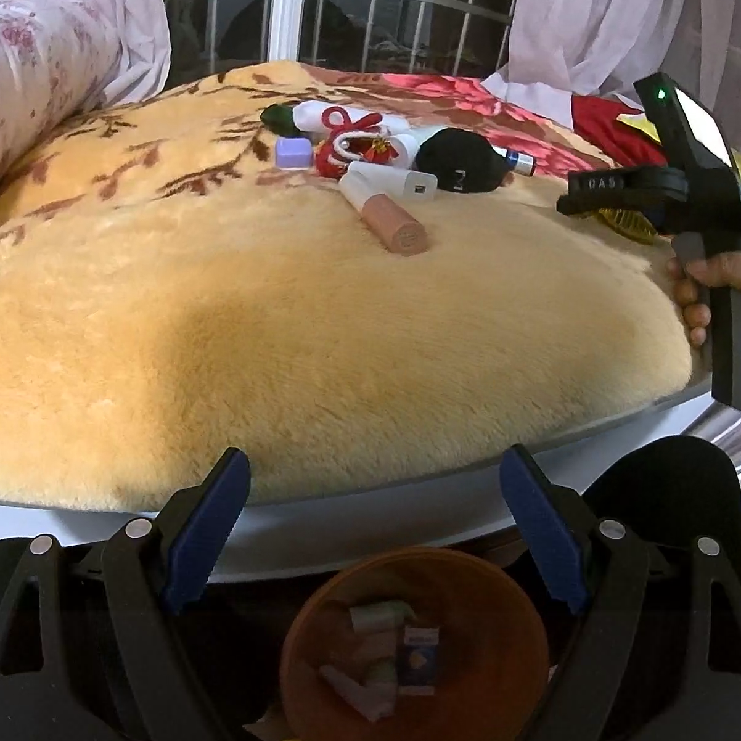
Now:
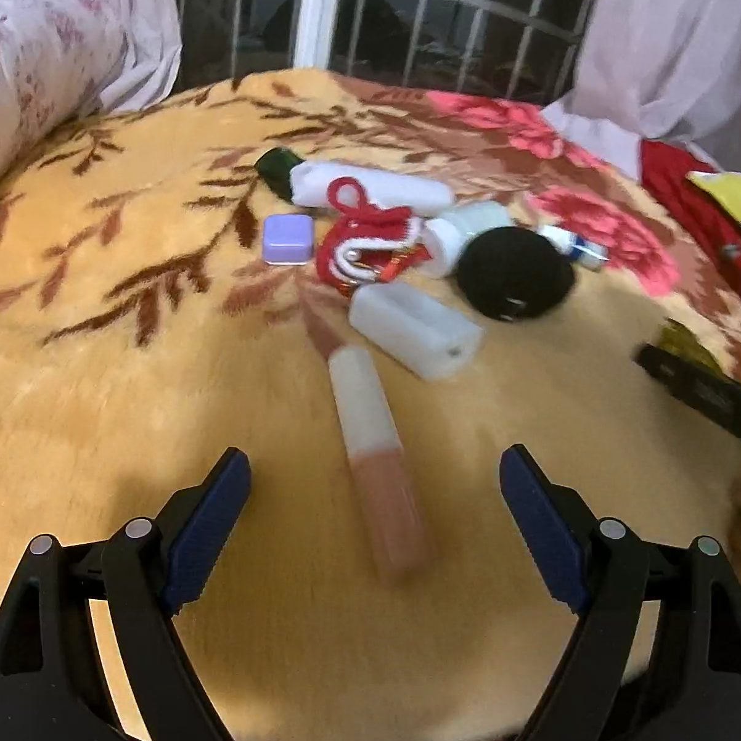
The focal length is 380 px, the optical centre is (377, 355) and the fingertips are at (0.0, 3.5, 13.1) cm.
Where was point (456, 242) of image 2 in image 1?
[414, 145]
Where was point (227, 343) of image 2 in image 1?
[264, 192]
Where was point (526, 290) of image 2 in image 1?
[470, 164]
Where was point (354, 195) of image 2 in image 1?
[340, 117]
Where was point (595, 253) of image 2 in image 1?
[528, 162]
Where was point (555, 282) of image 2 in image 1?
[491, 161]
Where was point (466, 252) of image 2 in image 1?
[422, 148]
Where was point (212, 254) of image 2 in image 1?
[239, 164]
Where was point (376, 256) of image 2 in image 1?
[360, 146]
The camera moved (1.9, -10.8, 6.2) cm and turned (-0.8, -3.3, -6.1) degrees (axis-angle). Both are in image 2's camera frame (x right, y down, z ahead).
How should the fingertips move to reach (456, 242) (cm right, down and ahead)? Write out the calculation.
Match in image 1: (414, 145)
Lens distortion: too large to triangulate
Estimated depth ≈ 21.7 cm
Right of the camera ≈ 4.7 cm
Down from the camera ≈ -6.8 cm
Offset = (right, down, depth) - fingertips = (4.7, -6.8, 21.7) - (0.0, 3.5, 13.1) = (4.7, -10.3, 8.6) cm
Between the fingers? no
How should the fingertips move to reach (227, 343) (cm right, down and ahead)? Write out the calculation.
Match in image 1: (264, 192)
Lens distortion: too large to triangulate
Estimated depth ≈ 16.0 cm
Right of the camera ≈ -6.7 cm
Down from the camera ≈ -0.6 cm
Offset = (right, down, depth) - fingertips = (-6.7, -0.6, 16.0) - (0.0, 3.5, 13.1) = (-6.7, -4.1, 2.9) cm
Between the fingers? no
